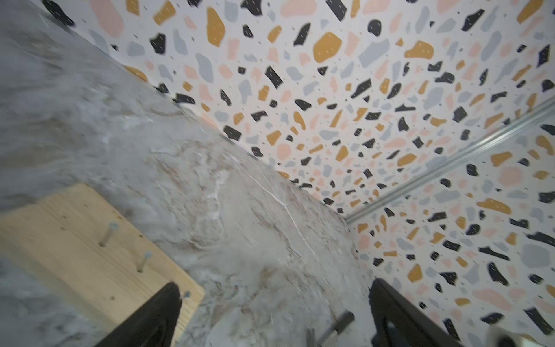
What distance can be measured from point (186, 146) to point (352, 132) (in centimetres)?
49.4

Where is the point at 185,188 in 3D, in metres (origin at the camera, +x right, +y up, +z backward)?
(-0.171, -0.015, -0.378)

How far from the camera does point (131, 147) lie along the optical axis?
0.343 metres

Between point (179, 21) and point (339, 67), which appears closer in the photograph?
point (179, 21)

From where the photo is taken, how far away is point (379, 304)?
3.37 inches

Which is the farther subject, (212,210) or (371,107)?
(371,107)

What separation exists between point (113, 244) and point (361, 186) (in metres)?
0.804

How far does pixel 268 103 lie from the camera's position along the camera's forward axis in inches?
21.42

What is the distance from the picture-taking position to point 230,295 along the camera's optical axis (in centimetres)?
33.2

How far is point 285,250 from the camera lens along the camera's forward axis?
49.1cm

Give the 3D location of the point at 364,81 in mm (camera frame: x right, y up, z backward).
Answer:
(241, 248, -521)

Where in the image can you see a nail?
(108,234)

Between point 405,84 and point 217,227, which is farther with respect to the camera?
point 405,84

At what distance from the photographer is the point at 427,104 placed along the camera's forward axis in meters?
0.582

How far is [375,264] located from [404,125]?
513mm

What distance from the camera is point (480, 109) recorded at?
60.5 centimetres

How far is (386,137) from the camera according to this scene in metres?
0.654

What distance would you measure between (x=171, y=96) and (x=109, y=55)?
135mm
